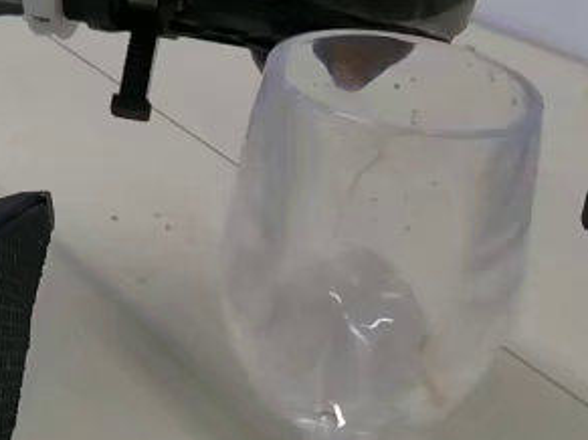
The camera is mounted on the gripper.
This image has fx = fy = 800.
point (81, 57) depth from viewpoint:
57.0 cm.
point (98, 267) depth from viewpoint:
36.9 cm.
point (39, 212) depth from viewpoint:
9.6 cm.
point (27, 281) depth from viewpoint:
9.1 cm.
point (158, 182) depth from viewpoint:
43.6 cm.
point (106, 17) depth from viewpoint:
22.9 cm.
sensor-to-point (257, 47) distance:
23.9 cm.
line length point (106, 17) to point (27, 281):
15.5 cm.
